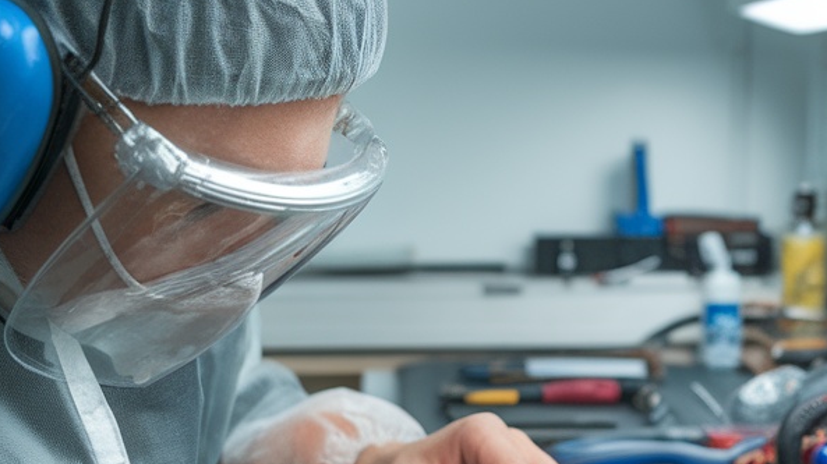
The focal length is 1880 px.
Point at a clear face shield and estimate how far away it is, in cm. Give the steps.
Position in the image: (181, 250)
Edges: (9, 344), (378, 140)
Size in pixels = sqrt((378 - 9)^2 + (344 - 140)^2) = 422 px
Real size: about 20.2 cm
Distance from the camera = focal length * real size / size in pixels = 1880 * 20.2 / 422 = 90.0 cm
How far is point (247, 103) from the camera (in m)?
0.884
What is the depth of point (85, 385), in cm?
95.7
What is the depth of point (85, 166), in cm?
86.1
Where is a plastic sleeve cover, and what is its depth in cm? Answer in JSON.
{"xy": [311, 449], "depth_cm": 121.0}
